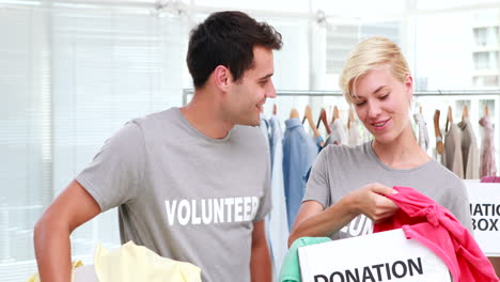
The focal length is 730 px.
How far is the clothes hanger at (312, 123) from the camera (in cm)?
377.9
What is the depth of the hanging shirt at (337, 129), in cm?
371.5
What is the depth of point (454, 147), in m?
3.758
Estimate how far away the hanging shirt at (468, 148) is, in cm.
376.6
